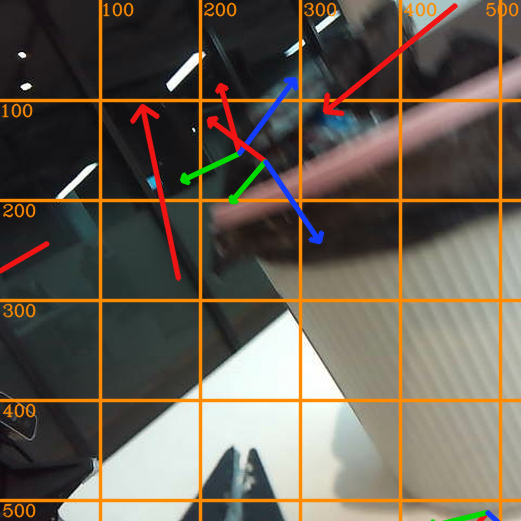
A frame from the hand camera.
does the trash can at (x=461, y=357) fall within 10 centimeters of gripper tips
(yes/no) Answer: No.
